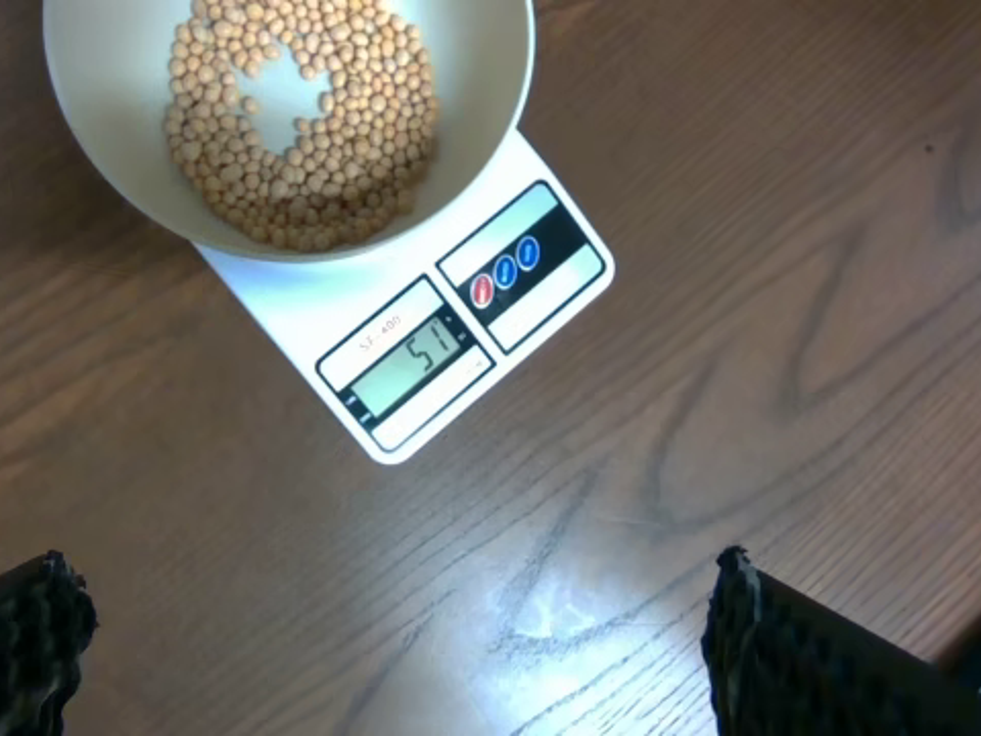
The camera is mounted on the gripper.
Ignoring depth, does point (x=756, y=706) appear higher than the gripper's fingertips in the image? No
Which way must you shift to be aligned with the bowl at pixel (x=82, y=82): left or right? Left
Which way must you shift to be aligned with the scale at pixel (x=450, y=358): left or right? Right
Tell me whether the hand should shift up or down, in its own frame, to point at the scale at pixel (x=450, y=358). Down
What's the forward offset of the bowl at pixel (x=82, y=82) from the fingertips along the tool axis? 180 mm
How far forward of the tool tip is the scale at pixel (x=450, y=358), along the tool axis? 212 mm
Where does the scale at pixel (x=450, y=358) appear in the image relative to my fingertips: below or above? Above
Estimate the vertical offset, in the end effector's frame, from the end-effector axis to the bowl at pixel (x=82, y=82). Up 61 mm
